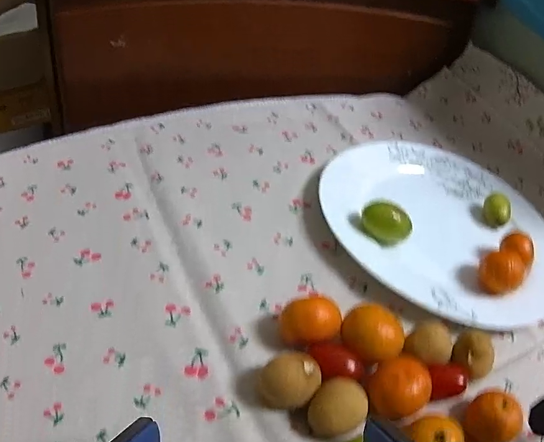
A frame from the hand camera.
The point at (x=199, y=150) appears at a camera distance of 38 cm.
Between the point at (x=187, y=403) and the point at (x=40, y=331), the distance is 10 cm.
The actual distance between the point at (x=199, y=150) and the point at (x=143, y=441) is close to 29 cm.
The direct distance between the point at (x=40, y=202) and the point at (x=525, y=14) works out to 49 cm.
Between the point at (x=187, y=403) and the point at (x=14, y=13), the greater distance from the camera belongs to the point at (x=14, y=13).
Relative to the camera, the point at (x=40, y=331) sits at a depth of 23 cm.
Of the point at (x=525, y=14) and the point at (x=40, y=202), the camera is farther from the point at (x=525, y=14).
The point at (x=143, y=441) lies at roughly 12 cm from the camera.
